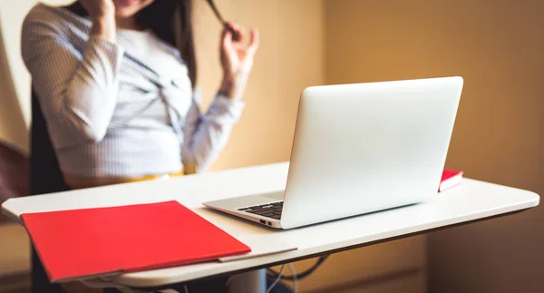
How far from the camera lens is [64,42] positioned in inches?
79.2

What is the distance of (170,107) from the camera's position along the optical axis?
7.39 feet

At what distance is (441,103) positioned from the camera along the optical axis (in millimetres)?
1162

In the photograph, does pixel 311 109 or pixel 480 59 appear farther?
pixel 480 59

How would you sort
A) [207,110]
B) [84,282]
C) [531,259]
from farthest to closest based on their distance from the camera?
[207,110], [531,259], [84,282]

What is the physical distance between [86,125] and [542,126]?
4.84ft

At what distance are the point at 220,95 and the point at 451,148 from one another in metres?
0.90

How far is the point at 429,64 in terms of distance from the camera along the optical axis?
227 centimetres

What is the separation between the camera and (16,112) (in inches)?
77.9

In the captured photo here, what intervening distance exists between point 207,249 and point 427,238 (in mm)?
1594

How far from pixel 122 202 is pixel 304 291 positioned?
3.99 ft

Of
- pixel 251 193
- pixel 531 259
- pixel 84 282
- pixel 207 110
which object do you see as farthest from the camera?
pixel 207 110

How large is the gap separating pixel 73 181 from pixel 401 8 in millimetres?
1378

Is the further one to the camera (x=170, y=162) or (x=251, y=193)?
(x=170, y=162)

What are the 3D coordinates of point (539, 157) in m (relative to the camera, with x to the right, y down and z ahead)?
(0.85, 0.03, 1.94)

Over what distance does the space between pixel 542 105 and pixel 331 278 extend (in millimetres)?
966

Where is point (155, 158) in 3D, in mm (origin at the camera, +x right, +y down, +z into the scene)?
(-425, 43, 2236)

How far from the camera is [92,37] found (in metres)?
2.04

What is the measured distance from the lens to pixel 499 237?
210 cm

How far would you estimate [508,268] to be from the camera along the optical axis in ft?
6.79

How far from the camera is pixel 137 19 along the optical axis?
84.7 inches

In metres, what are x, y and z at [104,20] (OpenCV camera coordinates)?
(-0.57, -0.43, 2.07)

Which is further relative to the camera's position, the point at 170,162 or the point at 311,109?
the point at 170,162
